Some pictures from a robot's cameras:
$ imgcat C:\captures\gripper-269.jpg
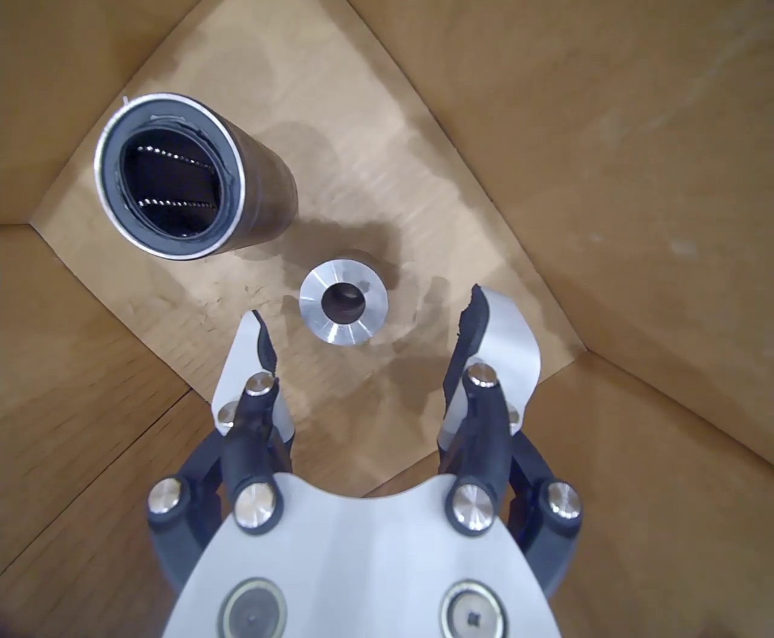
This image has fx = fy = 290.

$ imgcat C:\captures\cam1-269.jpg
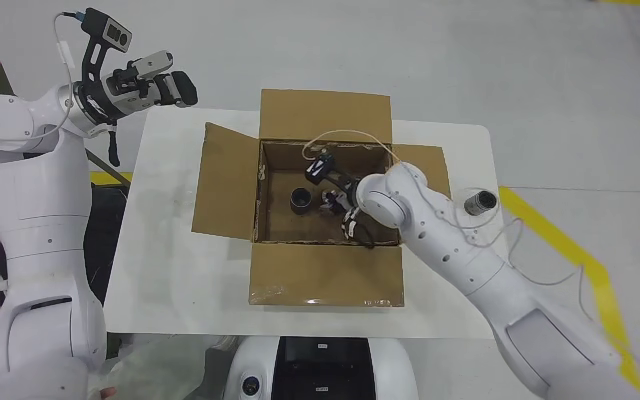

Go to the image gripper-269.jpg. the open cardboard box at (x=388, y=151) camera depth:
0.148 metres
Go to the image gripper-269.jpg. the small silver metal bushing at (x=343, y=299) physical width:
0.037 metres
